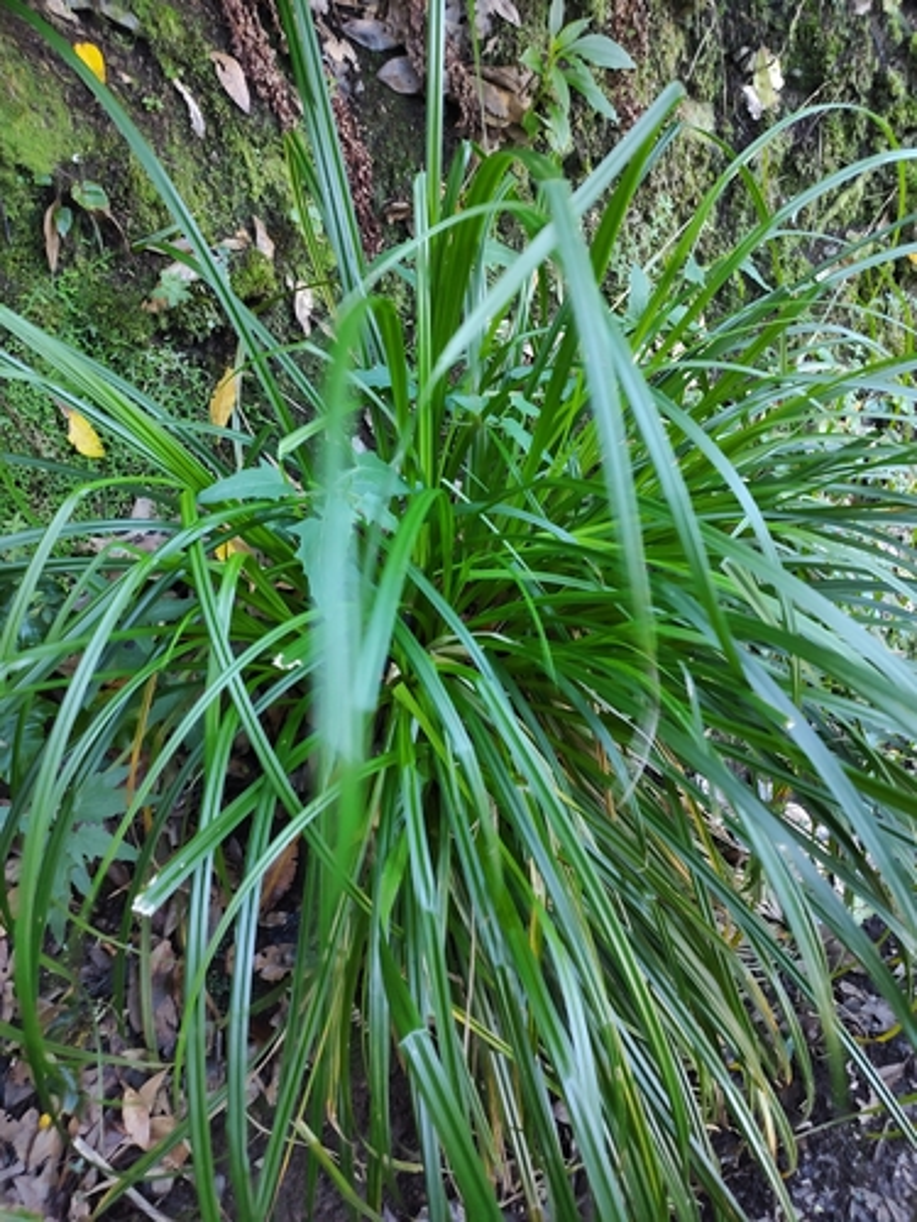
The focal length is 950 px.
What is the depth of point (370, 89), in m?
0.77
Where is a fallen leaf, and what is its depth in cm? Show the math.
Location: (279, 878)
Edge pixels: (262, 912), (297, 841)
Apparent size = sqrt((297 - 262)^2 + (912 - 841)^2) = 79 px
Physical size: about 5.0 cm
Depth = focal length * physical size / apparent size = 950 * 5.0 / 79 = 60.1 cm
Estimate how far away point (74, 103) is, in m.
0.65
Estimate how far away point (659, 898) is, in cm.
55.3
